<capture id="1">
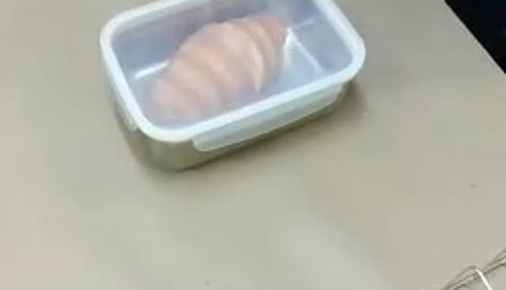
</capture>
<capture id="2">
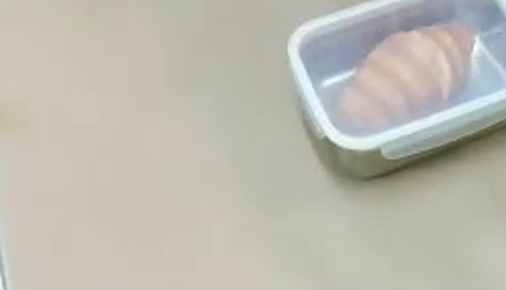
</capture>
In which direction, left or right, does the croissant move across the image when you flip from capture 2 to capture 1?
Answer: left
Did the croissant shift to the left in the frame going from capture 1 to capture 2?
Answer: no
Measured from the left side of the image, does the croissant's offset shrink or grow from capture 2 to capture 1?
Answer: shrink
